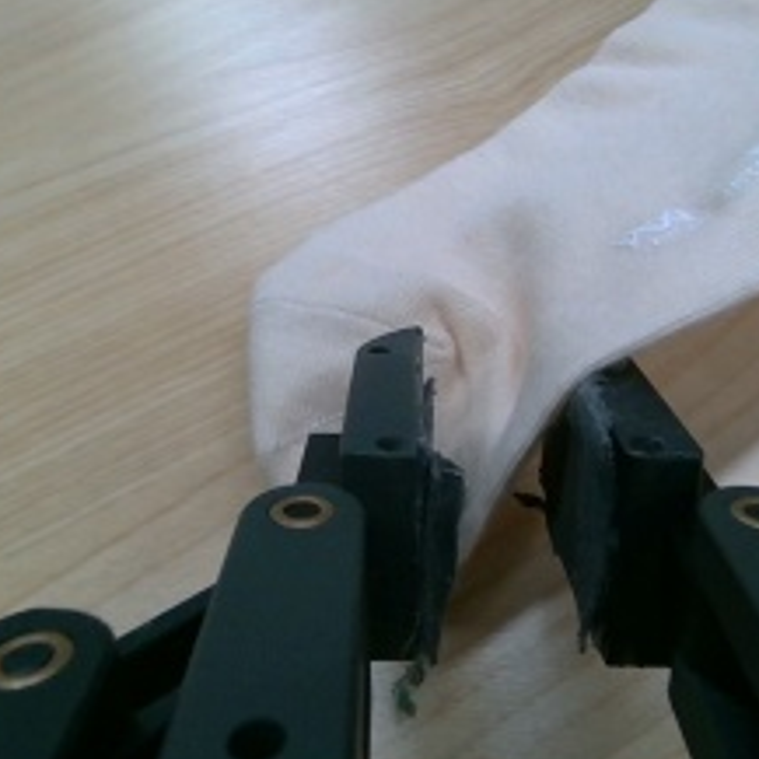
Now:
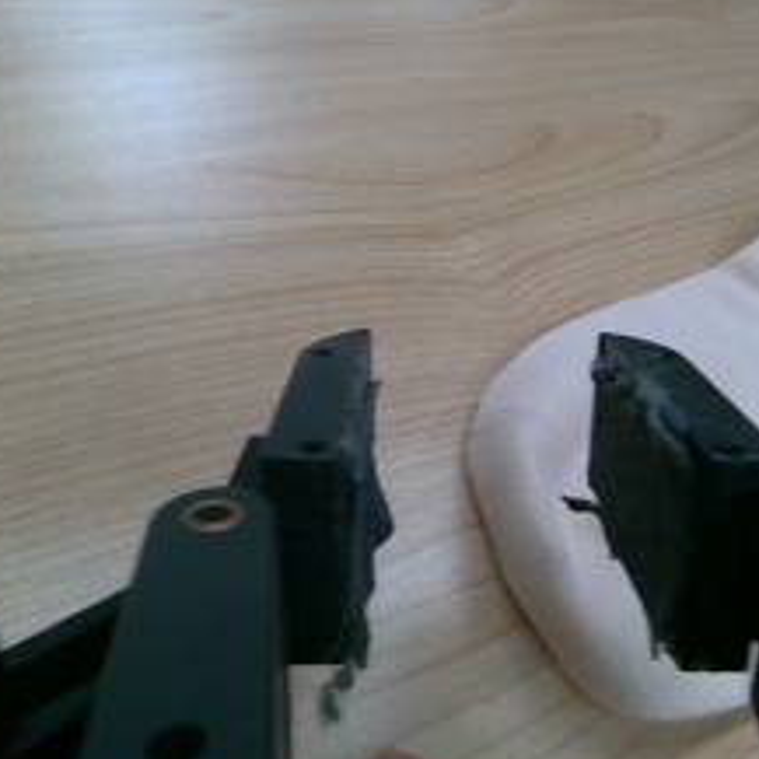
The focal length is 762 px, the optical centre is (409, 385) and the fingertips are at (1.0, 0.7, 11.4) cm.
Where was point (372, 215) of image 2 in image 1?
[401, 61]
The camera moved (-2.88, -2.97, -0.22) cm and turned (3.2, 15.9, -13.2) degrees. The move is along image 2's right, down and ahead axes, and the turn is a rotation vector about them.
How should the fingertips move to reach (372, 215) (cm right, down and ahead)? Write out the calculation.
Same point in image 1: (401, 61)
Lens distortion: small
With the camera's turn undone = (401, 61) rotated by (-3.2, -15.9, 13.2) degrees = (260, 84)
Shift in y = 84 - 215 = -131 px
Pixels from centre = 84 - 385 = -301 px
Depth = (focal length × move down - pixels from centre × move ahead) / shift = (762 × (-2.97) - (-301) × (-0.22)) / (-131) = (-2263.14 - 66.22) / (-131) = -2329.36 / (-131) = 17.8 cm
Right of the camera = (x - centre x) × depth / focal length = (372 - 409) × 17.8 / 762 = -0.9 cm
Down from the camera = (y - centre y) × depth / focal length = (215 - 385) × 17.8 / 762 = -4.0 cm
From the fingertips = (right, down, depth) - fingertips = (-0.9, -4.0, 17.8) - (1.0, 0.7, 11.4) = (-1.9, -4.7, 6.4) cm
Between the fingers? no
